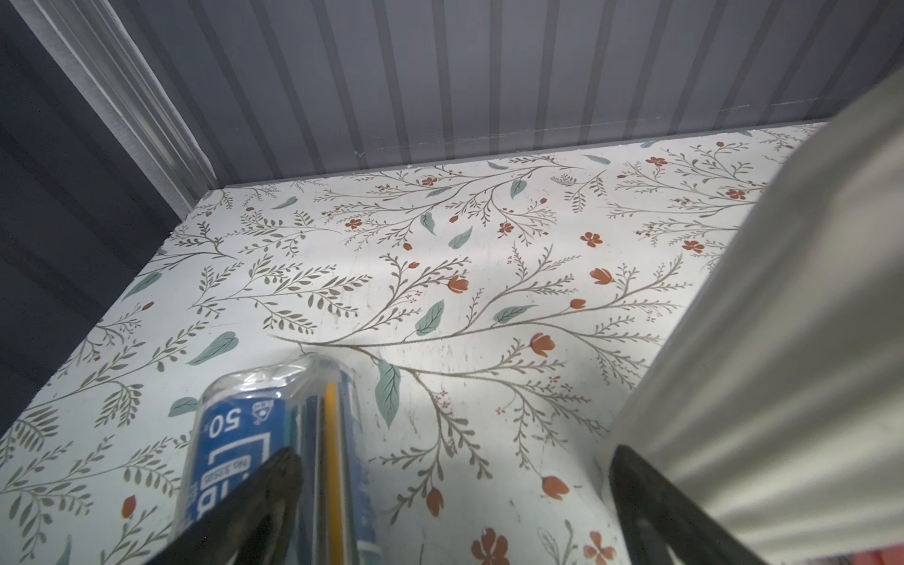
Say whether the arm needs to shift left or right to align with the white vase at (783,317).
right
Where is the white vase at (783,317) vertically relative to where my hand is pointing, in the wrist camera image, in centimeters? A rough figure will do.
up 6 cm
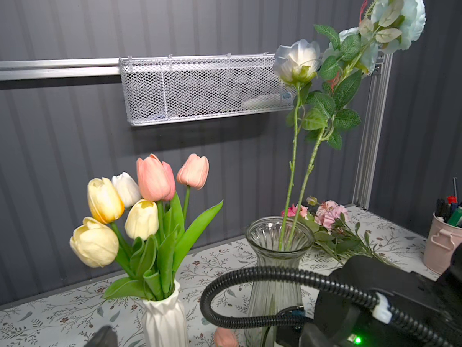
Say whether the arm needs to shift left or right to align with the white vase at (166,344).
left
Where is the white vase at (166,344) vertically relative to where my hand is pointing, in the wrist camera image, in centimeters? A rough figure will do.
down 23 cm
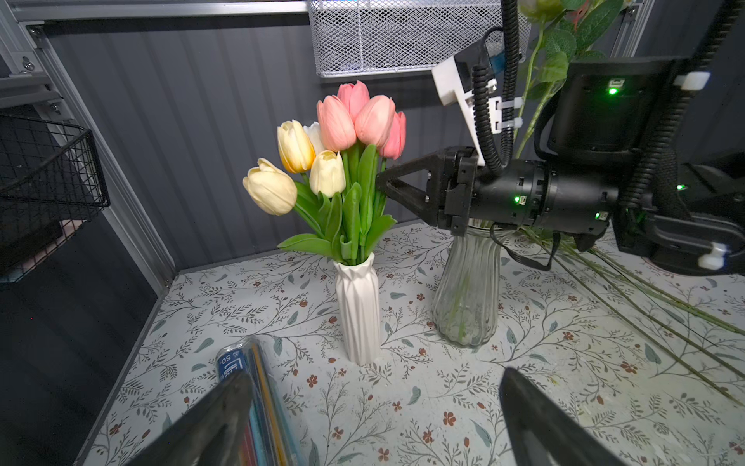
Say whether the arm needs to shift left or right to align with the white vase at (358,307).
left
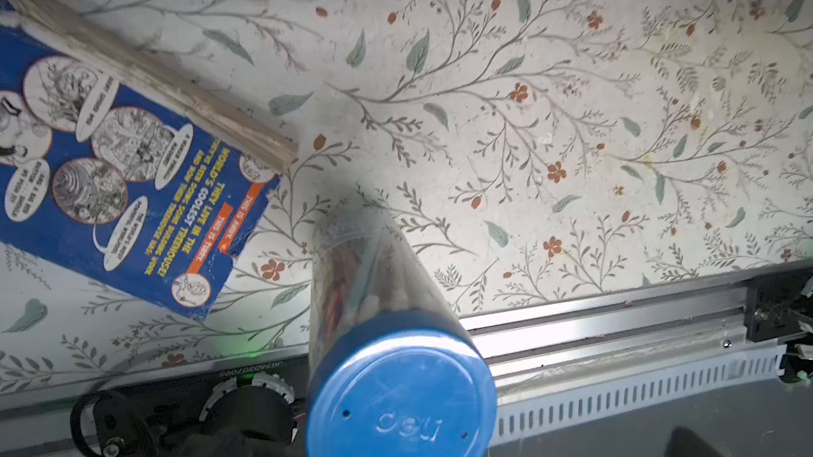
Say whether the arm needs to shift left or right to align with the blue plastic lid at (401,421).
left
